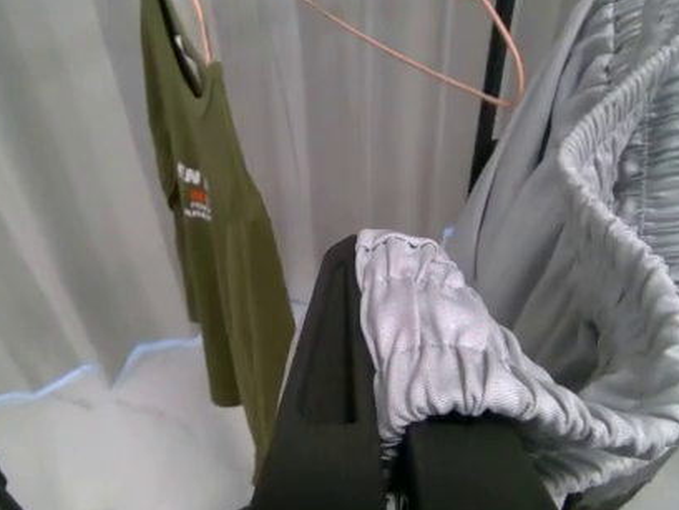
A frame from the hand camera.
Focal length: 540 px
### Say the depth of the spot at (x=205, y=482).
1.14 meters

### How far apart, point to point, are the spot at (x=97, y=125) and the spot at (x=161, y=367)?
0.65 meters

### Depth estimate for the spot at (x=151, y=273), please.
1.32 meters

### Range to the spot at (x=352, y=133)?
1.40 meters

